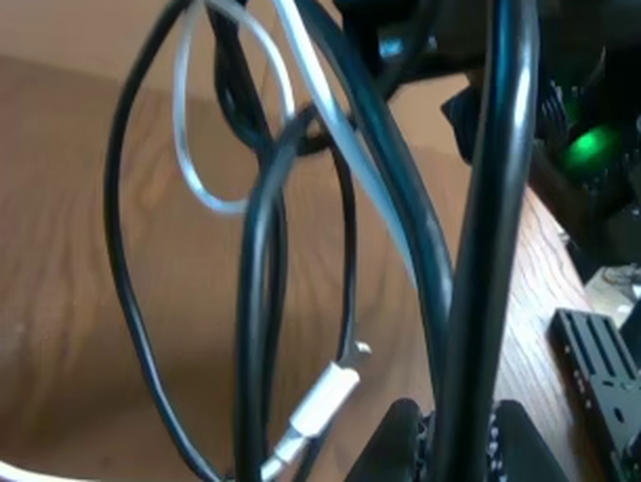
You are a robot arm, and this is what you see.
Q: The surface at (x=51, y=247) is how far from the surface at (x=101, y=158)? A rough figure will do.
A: I get 16 cm.
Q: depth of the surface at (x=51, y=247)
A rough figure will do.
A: Approximately 61 cm.
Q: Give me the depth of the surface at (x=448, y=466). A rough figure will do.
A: 8 cm or so.
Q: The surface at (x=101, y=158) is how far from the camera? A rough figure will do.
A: That's 74 cm.
